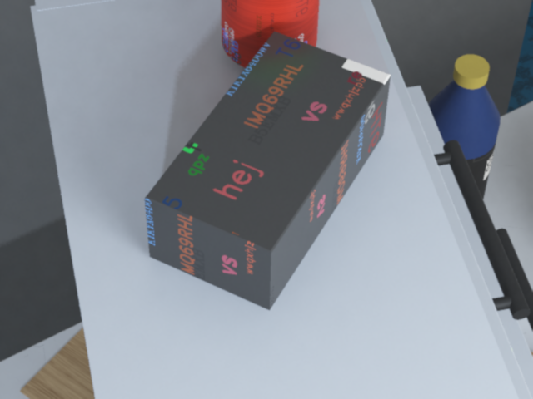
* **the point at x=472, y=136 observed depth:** 3.9 feet
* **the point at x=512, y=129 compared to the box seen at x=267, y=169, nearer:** the box seen at x=267, y=169
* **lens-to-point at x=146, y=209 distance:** 2.3 feet
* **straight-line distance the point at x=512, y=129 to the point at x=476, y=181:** 0.6 feet
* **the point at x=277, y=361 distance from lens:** 2.3 feet
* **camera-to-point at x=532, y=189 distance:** 4.4 feet
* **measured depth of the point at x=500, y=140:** 4.5 feet
